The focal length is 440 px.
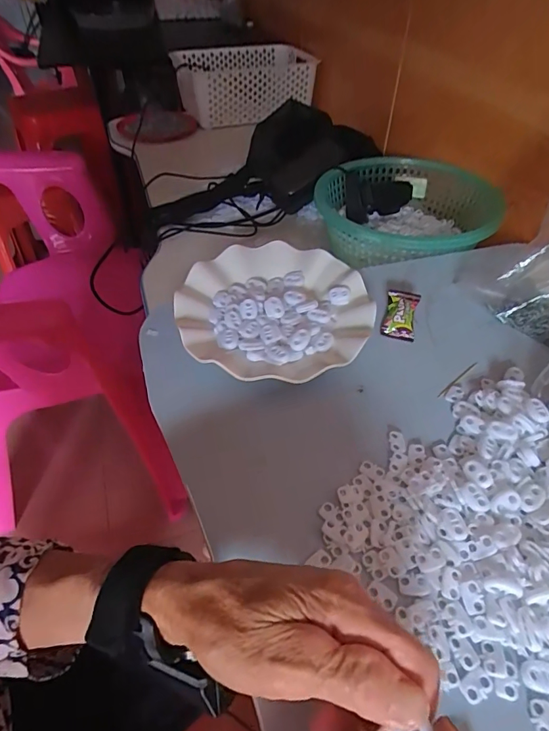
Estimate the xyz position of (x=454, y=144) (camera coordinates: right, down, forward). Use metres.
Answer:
(0.309, -0.380, 0.757)

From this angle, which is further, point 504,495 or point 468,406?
point 468,406

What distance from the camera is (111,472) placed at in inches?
51.95

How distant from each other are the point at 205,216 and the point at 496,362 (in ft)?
1.661

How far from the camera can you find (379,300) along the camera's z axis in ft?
1.498

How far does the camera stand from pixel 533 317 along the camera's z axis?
43.7 cm

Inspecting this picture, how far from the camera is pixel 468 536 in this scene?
0.959 ft

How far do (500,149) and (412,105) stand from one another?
16.4 centimetres

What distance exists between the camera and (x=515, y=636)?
0.255m

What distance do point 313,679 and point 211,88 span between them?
1003 millimetres

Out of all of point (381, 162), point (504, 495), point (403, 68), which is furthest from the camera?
point (403, 68)

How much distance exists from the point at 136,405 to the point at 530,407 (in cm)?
59.1

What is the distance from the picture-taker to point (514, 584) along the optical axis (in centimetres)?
26.9

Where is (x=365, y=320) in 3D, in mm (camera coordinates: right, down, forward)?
(83, -41, 405)

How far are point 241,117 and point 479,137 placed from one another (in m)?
0.534

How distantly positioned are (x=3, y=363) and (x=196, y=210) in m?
0.391

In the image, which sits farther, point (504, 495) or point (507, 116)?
point (507, 116)

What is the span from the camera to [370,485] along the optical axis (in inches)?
12.61

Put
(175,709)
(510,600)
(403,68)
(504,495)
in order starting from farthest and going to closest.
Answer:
(403,68), (175,709), (504,495), (510,600)

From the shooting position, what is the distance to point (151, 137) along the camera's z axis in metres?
0.995

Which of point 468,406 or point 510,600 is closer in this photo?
point 510,600

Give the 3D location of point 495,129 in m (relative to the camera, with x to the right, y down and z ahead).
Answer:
(0.363, -0.387, 0.725)

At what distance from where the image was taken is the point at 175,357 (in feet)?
1.252
